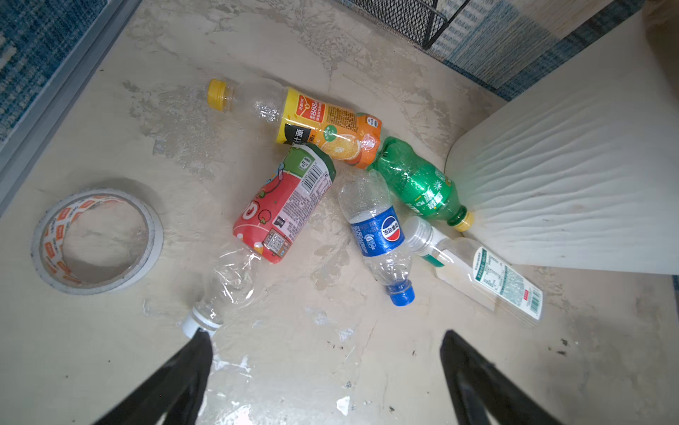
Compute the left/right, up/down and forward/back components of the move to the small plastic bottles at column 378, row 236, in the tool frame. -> Right 6.2 cm / down 6.1 cm / forward 16.2 cm.
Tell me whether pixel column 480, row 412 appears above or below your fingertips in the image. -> Below.
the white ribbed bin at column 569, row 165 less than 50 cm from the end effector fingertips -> Yes.
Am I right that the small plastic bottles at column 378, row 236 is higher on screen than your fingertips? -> Yes.
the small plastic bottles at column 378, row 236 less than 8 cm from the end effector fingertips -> No.
